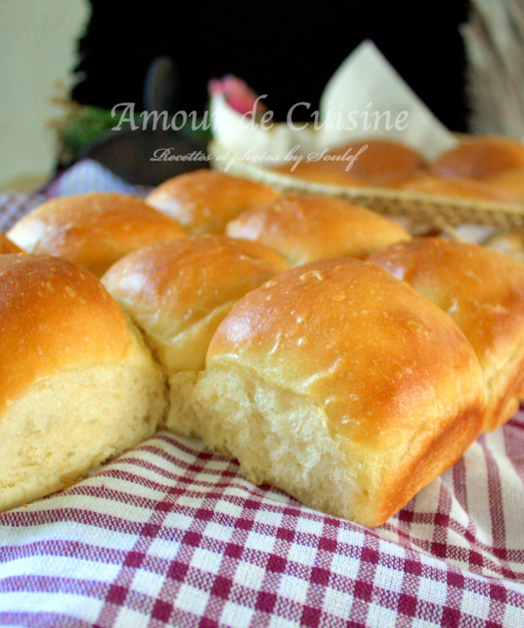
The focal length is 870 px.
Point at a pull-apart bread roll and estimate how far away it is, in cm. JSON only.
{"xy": [341, 389], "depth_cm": 21.5}
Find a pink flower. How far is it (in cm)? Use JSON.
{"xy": [236, 94], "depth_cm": 52.5}
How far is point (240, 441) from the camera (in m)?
0.239
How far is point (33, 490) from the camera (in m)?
0.226
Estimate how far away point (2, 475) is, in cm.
21.9
